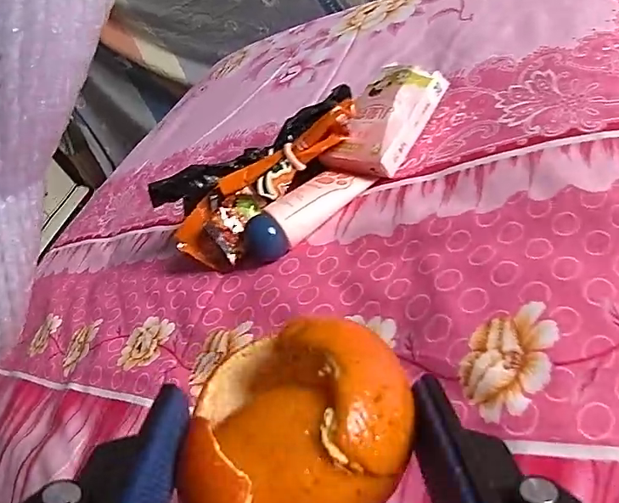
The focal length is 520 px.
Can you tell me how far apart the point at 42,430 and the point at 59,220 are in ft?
7.941

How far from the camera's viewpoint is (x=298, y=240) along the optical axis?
350mm

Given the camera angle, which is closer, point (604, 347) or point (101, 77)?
point (604, 347)

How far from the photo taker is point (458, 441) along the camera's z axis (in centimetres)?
9.1

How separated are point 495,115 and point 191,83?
172.4cm

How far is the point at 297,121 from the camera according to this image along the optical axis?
0.399 m

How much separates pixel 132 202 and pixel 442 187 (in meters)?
0.386

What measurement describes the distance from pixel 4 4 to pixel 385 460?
14.2cm

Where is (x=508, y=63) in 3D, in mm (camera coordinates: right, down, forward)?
(154, -146, 365)

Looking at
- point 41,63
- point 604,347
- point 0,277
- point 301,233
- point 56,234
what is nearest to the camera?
point 41,63

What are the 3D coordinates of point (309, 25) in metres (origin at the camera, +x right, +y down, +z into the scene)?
(0.001, -0.328, 0.710)

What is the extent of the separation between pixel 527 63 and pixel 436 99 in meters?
0.078

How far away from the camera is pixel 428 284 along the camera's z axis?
257mm

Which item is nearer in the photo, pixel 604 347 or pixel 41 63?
pixel 41 63

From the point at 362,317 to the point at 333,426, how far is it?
176 millimetres

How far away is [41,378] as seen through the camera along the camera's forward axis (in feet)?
1.322

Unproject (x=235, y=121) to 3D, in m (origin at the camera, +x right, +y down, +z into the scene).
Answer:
(-0.084, -0.149, 0.579)

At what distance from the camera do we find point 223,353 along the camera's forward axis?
0.999 feet

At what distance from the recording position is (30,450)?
333mm

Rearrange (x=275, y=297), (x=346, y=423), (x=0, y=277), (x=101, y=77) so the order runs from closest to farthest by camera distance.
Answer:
1. (x=346, y=423)
2. (x=0, y=277)
3. (x=275, y=297)
4. (x=101, y=77)

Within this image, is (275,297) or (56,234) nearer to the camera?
(275,297)

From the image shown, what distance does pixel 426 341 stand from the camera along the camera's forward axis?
232 mm

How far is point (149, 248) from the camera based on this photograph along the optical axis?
47.2 cm
